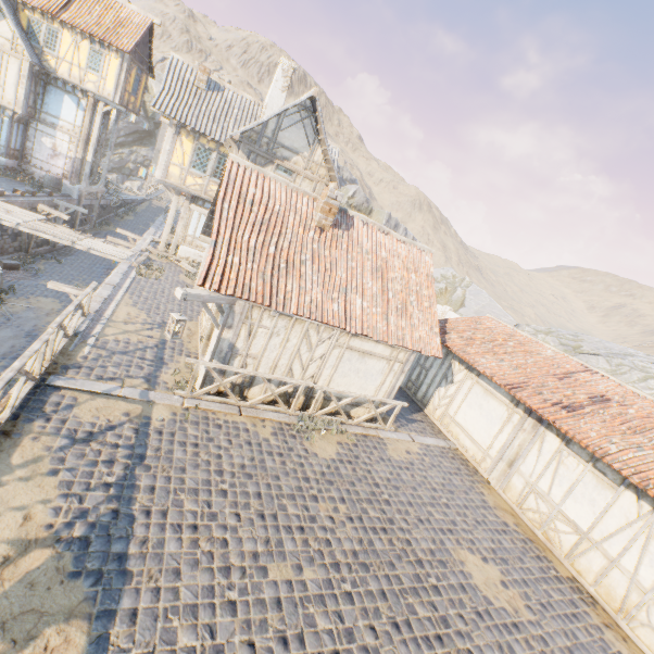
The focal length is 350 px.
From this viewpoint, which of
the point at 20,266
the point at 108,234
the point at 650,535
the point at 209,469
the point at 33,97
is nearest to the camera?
the point at 209,469

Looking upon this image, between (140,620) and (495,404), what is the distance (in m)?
11.0

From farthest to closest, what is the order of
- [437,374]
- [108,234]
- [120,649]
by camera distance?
[108,234] > [437,374] > [120,649]

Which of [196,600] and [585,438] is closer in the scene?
[196,600]

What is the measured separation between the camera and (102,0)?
71.0ft

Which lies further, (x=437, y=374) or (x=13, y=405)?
(x=437, y=374)

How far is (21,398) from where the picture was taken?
654 cm

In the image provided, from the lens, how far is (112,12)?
854 inches

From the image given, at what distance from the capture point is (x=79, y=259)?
76.3 feet

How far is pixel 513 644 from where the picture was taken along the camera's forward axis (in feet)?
20.8

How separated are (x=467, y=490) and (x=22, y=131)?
106 ft

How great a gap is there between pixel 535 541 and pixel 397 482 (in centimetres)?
407

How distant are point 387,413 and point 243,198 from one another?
8.87m

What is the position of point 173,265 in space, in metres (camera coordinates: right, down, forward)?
(-8.51, -3.42, 19.12)

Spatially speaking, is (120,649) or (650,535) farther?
(650,535)

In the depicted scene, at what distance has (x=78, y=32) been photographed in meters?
20.5

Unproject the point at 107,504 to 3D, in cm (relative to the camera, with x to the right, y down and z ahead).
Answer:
(-353, 285, 561)

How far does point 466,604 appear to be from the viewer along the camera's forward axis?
6.72m

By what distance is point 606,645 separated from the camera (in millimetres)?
7221

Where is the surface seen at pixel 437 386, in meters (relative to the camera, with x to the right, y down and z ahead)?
(4.52, 2.41, 14.34)

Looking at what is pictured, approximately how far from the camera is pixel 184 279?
17.6 metres

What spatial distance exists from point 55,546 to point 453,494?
9.07 meters

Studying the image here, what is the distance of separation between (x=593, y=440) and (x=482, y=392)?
3920 millimetres
